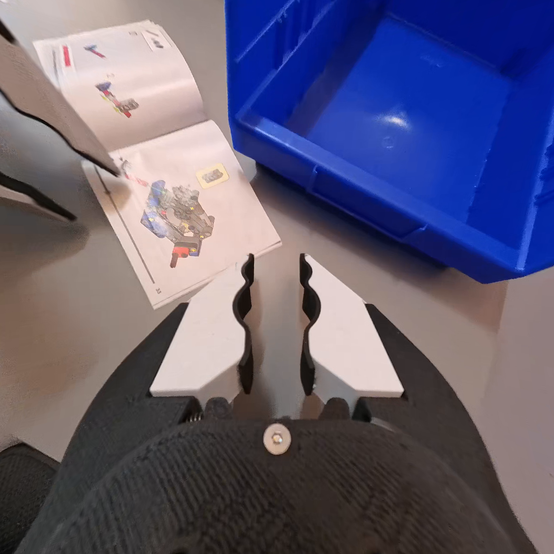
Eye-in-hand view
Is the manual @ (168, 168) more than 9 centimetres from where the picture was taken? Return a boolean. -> true
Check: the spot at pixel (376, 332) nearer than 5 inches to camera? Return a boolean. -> true
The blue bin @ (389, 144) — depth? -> 21.8 centimetres
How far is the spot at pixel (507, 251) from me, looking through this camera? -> 14.1 centimetres
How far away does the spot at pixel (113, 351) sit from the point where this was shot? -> 15.0 centimetres
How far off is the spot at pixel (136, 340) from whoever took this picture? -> 15.4 centimetres
